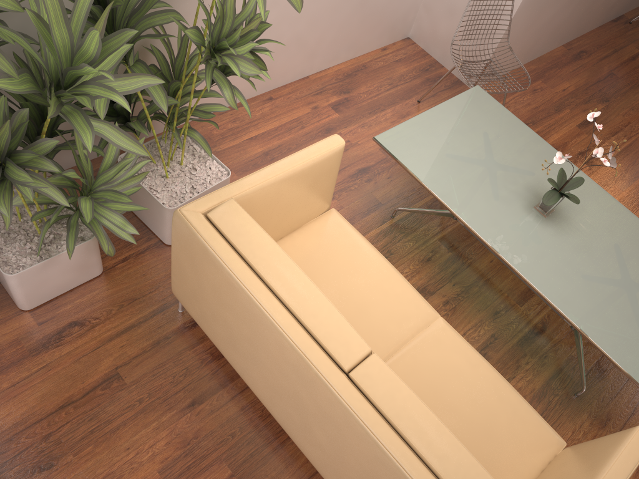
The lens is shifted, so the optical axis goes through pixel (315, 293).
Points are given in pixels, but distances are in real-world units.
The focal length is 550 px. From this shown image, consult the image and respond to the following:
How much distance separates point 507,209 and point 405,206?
2.54ft

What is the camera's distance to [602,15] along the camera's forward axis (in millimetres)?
5109

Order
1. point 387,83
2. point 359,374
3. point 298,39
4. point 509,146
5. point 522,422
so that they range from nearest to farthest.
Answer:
point 359,374 < point 522,422 < point 509,146 < point 298,39 < point 387,83

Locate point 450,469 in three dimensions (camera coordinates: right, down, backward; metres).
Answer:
(0.43, 0.56, -1.73)

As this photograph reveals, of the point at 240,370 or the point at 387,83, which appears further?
the point at 387,83

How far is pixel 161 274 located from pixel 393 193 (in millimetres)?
1543

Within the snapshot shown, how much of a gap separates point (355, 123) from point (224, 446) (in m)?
2.37

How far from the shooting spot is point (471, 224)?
8.85 ft

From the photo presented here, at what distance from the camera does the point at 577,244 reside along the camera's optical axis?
2791 mm

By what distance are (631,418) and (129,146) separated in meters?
2.86

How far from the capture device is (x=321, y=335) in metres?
1.89

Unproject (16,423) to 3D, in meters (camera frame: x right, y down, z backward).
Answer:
(-1.25, 0.54, -2.30)

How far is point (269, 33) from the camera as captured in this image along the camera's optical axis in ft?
11.0

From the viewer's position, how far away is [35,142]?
1.90 meters

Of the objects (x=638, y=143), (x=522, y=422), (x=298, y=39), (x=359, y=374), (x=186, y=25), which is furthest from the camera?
(x=638, y=143)

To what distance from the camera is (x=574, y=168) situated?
3114 mm

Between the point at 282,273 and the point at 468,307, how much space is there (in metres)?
1.54

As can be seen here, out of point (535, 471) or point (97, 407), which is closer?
point (535, 471)

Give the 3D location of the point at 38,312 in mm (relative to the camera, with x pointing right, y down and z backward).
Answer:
(-1293, 93, -2570)

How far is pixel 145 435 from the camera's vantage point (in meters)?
2.39

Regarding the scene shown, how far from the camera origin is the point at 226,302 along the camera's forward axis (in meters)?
2.12

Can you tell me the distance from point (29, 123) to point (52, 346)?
0.97 metres
